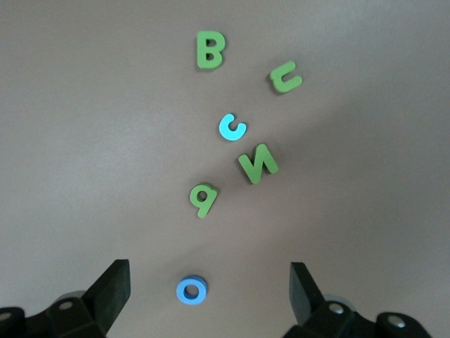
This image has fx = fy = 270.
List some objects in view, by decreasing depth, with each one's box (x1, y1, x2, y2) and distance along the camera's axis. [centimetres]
1. blue letter o: [176, 275, 207, 306]; 29.4 cm
2. green letter n: [238, 144, 278, 184]; 26.5 cm
3. blue letter c: [219, 113, 247, 141]; 25.9 cm
4. green letter b: [197, 31, 226, 69]; 25.1 cm

